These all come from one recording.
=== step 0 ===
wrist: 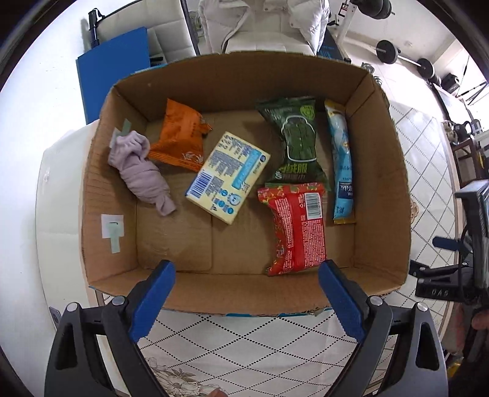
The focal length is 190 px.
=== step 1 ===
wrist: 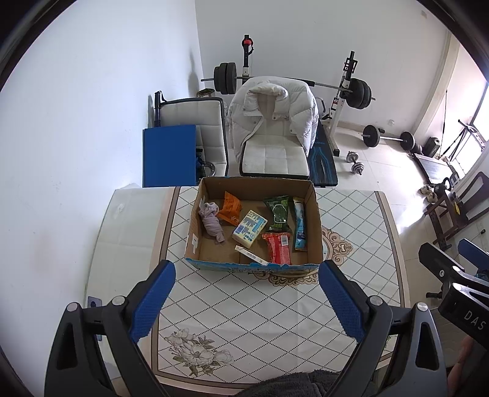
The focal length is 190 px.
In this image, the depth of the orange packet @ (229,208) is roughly 22 inches.
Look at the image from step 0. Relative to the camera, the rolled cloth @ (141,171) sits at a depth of 8 inches.
